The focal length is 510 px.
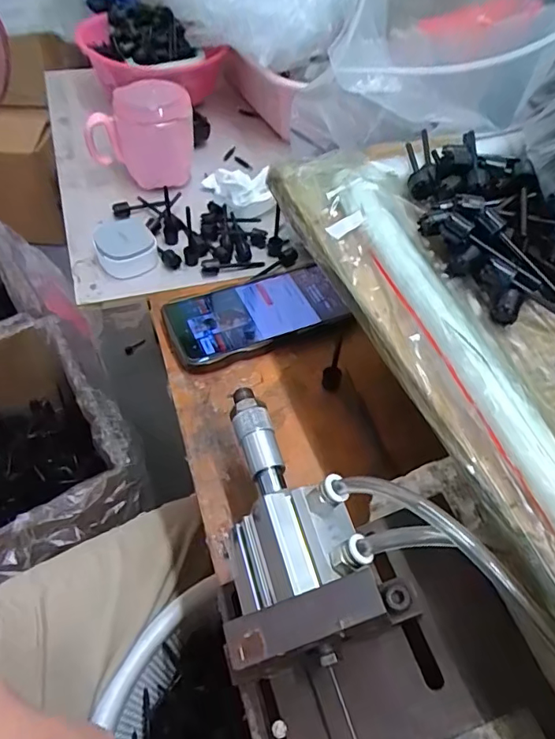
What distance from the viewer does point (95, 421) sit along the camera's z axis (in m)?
0.69

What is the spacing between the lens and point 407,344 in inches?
10.59

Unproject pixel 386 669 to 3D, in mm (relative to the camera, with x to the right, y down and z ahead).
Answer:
(57, 155, 262)

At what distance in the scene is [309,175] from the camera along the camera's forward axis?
0.37 metres

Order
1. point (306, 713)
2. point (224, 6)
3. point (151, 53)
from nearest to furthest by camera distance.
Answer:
point (306, 713), point (224, 6), point (151, 53)

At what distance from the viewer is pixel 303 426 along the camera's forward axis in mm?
405

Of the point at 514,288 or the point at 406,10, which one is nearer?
the point at 514,288

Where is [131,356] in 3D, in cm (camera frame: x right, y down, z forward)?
(-37.6, -3.3, 130.2)

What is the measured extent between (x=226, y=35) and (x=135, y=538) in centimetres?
58.1

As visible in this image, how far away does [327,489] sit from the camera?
0.25 m

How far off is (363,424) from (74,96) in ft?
2.00

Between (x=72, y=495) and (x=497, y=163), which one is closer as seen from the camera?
(x=497, y=163)

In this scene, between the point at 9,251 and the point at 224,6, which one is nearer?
the point at 224,6

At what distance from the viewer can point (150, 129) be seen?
50.0 cm

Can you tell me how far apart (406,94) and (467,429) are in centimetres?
24.6

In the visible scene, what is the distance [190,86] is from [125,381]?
835mm

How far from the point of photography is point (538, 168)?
305 mm

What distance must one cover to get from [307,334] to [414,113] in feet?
0.61

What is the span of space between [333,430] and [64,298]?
79.9 centimetres

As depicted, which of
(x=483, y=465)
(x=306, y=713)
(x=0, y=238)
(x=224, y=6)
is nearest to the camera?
(x=483, y=465)

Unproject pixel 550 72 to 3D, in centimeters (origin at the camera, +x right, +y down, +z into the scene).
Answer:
(17.4, -18.9, 32.2)

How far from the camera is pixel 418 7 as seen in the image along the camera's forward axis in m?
0.71

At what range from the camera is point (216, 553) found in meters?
0.34
